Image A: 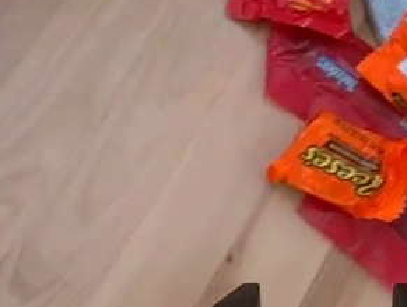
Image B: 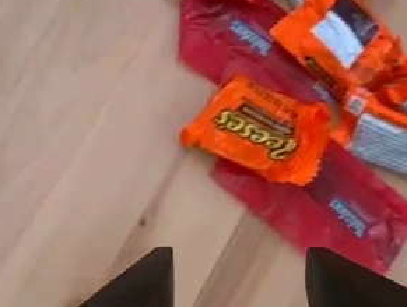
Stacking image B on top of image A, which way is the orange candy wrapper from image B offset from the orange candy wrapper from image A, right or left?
left
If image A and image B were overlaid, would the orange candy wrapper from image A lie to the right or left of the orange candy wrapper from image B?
right
